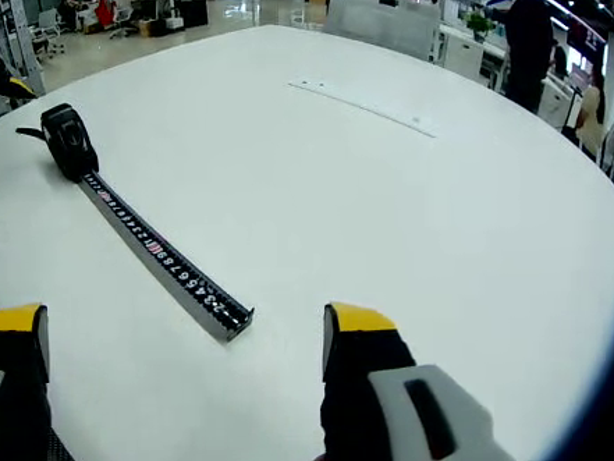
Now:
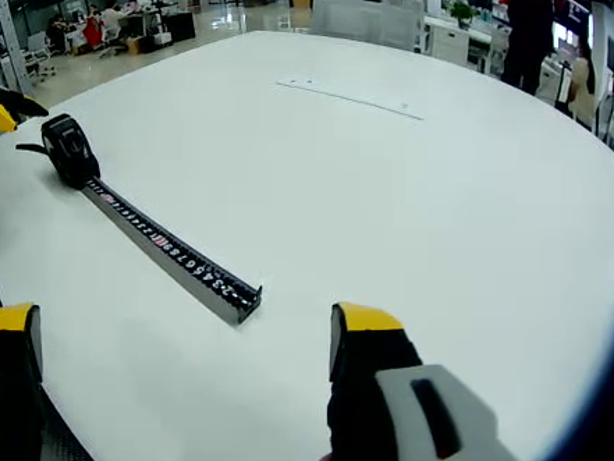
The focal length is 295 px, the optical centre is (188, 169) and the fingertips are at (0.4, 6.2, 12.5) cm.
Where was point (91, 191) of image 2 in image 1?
[88, 186]
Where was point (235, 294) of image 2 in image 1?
[227, 312]
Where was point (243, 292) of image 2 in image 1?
[235, 311]
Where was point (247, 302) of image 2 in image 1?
[237, 322]
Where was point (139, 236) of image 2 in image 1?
[134, 240]
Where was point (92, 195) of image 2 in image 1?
[89, 191]
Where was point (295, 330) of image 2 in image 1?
[284, 352]
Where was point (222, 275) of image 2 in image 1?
[214, 290]
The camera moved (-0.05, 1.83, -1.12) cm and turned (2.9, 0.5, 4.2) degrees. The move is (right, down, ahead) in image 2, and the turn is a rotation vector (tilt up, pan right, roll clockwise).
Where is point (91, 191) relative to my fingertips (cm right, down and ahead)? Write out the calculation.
Same point in image 1: (88, 186)
Lens distortion: small
Corrected for the turn = (88, 186) rotated by (-2.9, -0.5, -4.2) degrees = (87, 209)
Shift in y = 209 − 191 = 18 px
Pixels from centre = 209 − 169 = 40 px
Depth = (focal length × move down − pixels from centre × move ahead) / shift = (295 × 1.83 − 40 × (-1.12)) / 18 = (539.85 − (-44.8)) / 18 = 584.65 / 18 = 32.5 cm
Right of the camera ≈ -11.1 cm
Down from the camera ≈ 2.5 cm
Offset = (right, down, depth) − fingertips = (-11.1, 2.5, 32.5) − (0.4, 6.2, 12.5) = (-11.5, -3.7, 20.0) cm
Between the fingers? no
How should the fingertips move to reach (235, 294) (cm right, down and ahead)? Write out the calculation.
Same point in image 1: (227, 312)
Lens distortion: too large to triangulate
Estimated depth ≈ 19.5 cm
Right of the camera ≈ 3.4 cm
Down from the camera ≈ 8.9 cm
Offset = (right, down, depth) − fingertips = (3.4, 8.9, 19.5) − (0.4, 6.2, 12.5) = (3.0, 2.7, 7.0) cm
Between the fingers? no
